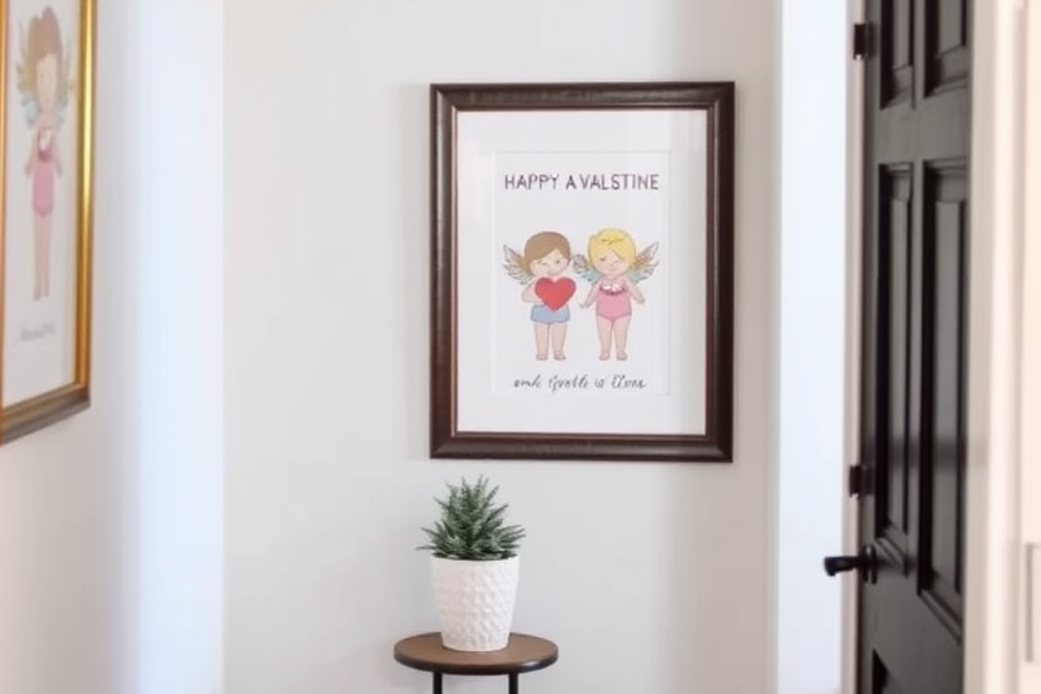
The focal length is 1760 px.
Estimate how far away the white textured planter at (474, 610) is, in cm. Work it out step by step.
Endpoints: (474, 560), (474, 653)
True size ≈ 18.8 cm
Apparent size = 653 − 560 = 93 px
Distance from the camera = focal length × true size / apparent size = 1760 × 18.8 / 93 = 355.8 cm
